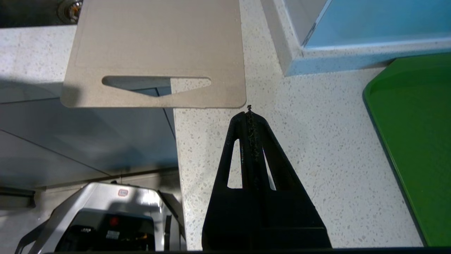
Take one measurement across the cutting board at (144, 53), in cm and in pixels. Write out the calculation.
Actual span ≈ 25.1 cm
Endpoints: (70, 53), (242, 53)
Span in pixels = 242 − 70 = 172 px
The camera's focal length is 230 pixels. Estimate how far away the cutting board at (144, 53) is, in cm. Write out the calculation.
Distance = focal length × actual span / span in pixels = 230 × 25.1 / 172 = 33.6 cm
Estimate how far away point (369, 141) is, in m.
0.32
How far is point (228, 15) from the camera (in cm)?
37.5
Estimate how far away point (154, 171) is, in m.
1.15
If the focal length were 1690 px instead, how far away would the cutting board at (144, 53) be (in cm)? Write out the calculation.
Distance = focal length × actual span / span in pixels = 1690 × 25.1 / 172 = 246.6 cm
